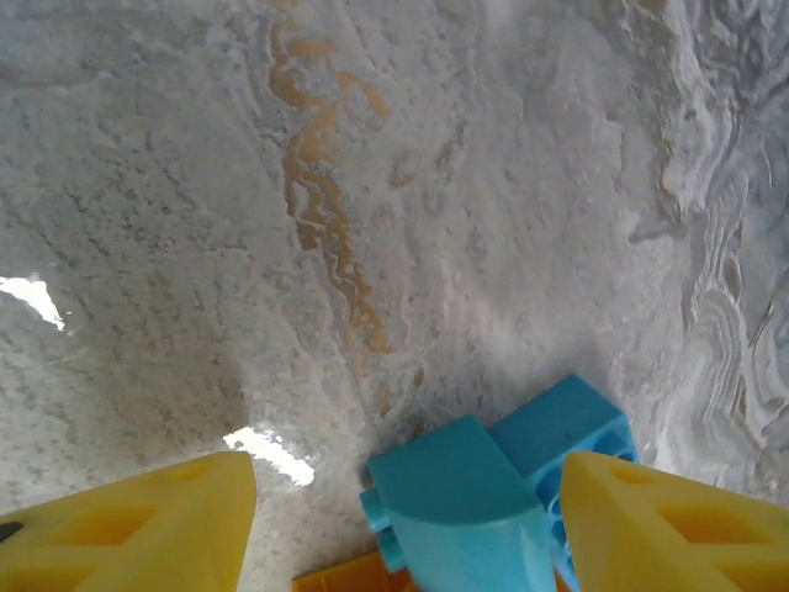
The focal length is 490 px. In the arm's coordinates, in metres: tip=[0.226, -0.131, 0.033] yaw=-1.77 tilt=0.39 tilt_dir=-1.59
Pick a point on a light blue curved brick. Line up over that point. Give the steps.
Light blue curved brick: at (456, 512)
Where the gripper would land: (372, 416)
Offset right in the image ≈ 0.010 m
Offset up in the image ≈ -0.010 m
Image right, in the arm's axes = (cos(yaw), sin(yaw)) = (cos(-1.77), sin(-1.77)) = (-0.198, -0.980)
Image up, in the arm's axes = (-sin(yaw), cos(yaw)) = (0.980, -0.198)
Move = offset right × image right + offset up × image up = 0.010 × (-0.198, -0.980) + (-0.010) × (0.980, -0.198) = (-0.012, -0.008) m
New position = tip + move = (0.226, -0.131) + (-0.012, -0.008) = (0.214, -0.139) m
Length of the move = √((-0.012)² + (-0.008)²) = 0.014 m
Lined up to begin with (within 0.02 m)? 0.014 < 0.02, so yes
